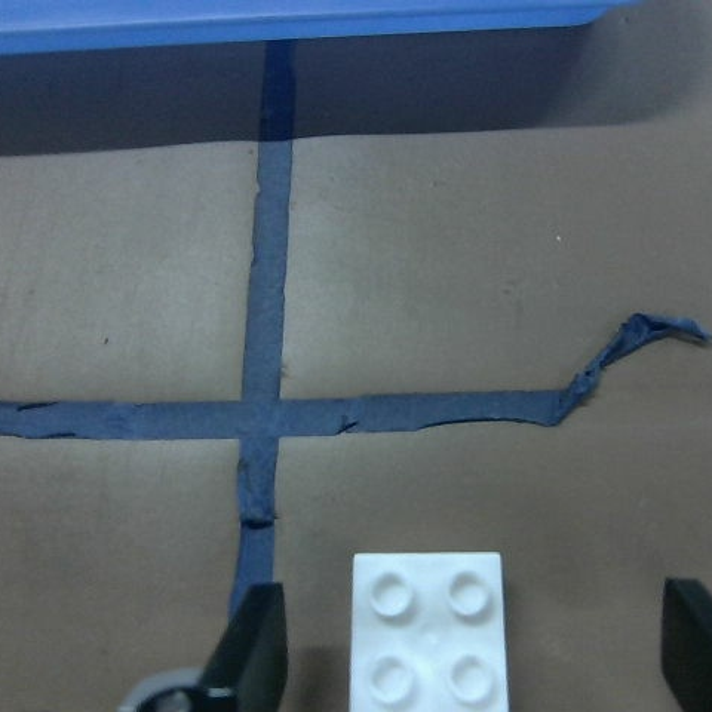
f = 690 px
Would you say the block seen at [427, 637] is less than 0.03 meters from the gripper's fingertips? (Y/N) Y.
